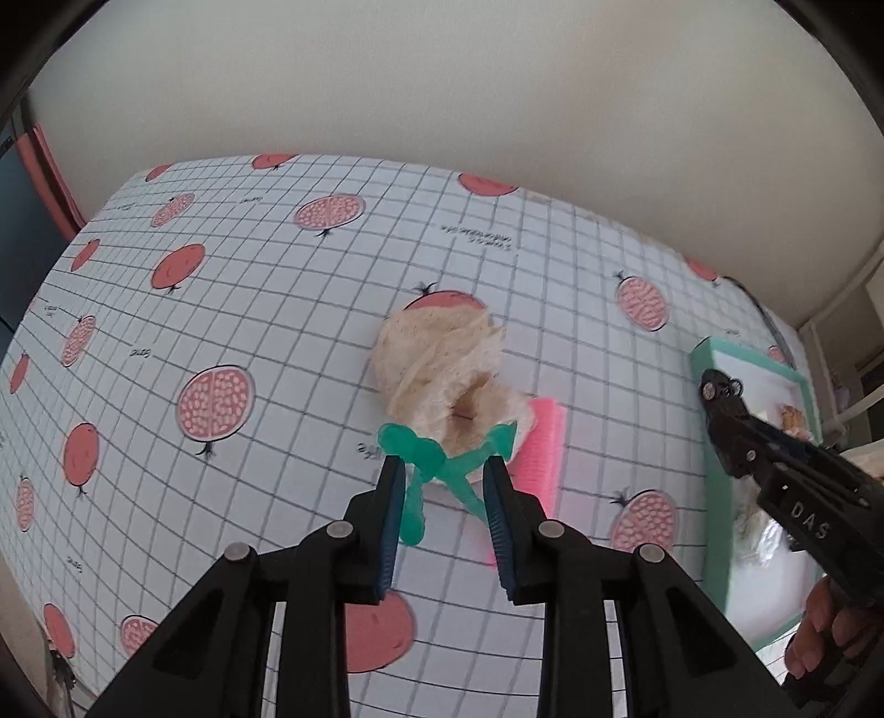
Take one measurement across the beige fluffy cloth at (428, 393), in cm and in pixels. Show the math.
Actual size ≈ 7.0 cm
Opposite edges: (387, 411), (499, 364)
Size in the image = √((499 − 387)² + (411 − 364)²) = 121 px
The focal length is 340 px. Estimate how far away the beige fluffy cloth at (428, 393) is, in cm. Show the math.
Depth = focal length × actual size / size in the image = 340 × 7.0 / 121 = 19.7 cm
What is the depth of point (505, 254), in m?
0.288
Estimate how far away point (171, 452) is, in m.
0.187
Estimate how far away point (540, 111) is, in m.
0.305
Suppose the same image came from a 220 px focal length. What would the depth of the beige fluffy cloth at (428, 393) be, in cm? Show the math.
Depth = focal length × actual size / size in the image = 220 × 7.0 / 121 = 12.7 cm
